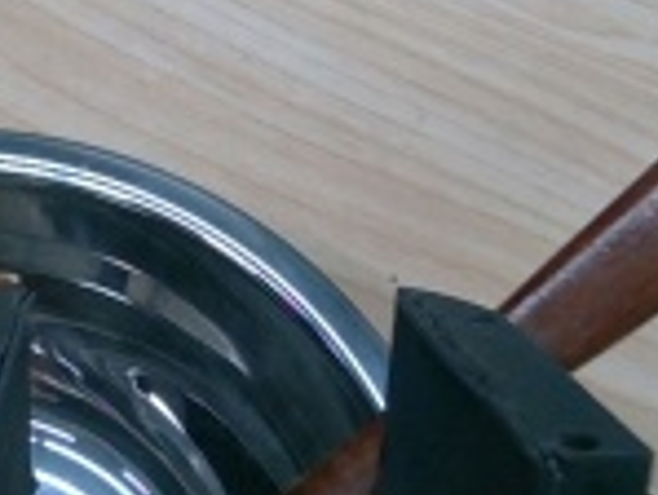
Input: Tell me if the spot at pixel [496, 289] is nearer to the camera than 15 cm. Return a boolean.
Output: False
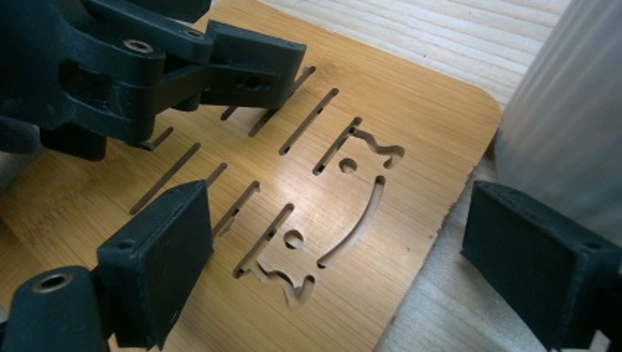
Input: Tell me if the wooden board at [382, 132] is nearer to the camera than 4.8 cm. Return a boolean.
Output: False
